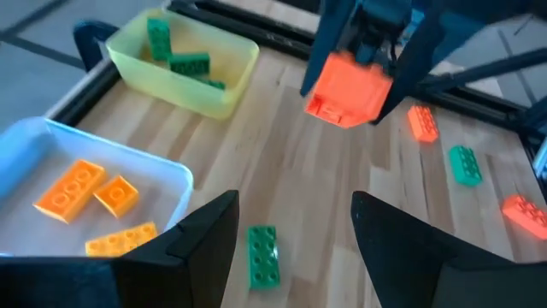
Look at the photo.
(1) Confirm or deny: the orange block at 61,202 is wider than 16 millimetres. (yes/no)
Solution: Yes
(2) Could you tell me the width of the green block at 265,279?
Solution: About 30 millimetres
(3) Tell me how far into the scene the yellow-orange block at 116,195 sits, measured from the camera.
Solution: About 302 millimetres
(4) Not the length, the width: how wide is the yellow-orange block at 116,195?
Solution: About 37 millimetres
